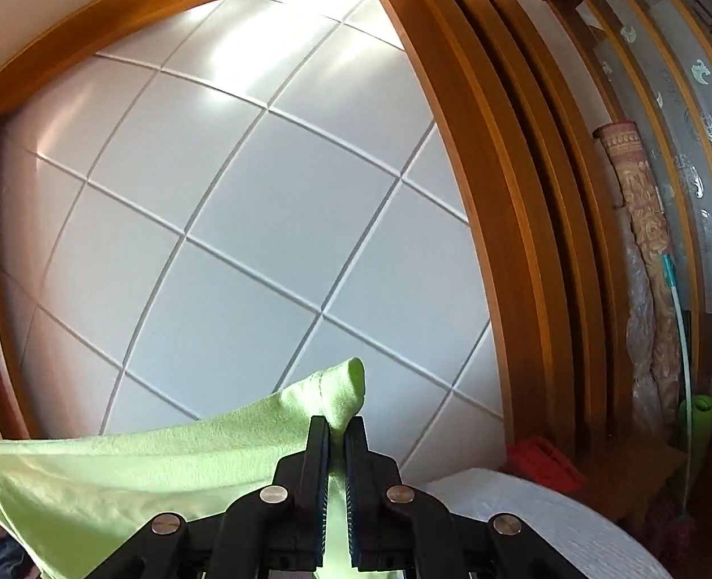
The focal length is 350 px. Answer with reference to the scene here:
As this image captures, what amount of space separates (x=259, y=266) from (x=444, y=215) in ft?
1.682

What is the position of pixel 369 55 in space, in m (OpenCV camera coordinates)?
(0.052, -0.732, 0.904)

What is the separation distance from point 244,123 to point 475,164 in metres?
0.627

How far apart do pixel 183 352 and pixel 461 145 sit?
91.1 centimetres

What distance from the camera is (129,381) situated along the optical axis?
0.818m

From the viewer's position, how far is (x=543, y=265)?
0.798 meters

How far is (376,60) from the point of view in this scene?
0.906 m

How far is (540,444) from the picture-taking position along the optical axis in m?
0.793

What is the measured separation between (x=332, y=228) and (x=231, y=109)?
0.467 metres

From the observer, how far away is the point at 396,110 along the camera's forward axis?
0.911m

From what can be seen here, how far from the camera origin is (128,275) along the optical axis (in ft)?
2.693

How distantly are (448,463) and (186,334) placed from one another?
2.767 ft

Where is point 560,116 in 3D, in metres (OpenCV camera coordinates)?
(0.627, -0.551, 0.841)

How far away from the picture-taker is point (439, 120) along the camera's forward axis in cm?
85.2

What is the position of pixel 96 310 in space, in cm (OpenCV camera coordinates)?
(-74.8, 3.6, 80.6)

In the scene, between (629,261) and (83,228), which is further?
(629,261)

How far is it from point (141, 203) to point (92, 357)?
478 millimetres

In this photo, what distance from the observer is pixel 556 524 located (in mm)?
443

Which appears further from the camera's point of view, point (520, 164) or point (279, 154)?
point (279, 154)

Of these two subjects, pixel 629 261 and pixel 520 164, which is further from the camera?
pixel 629 261

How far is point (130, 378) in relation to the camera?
0.818m
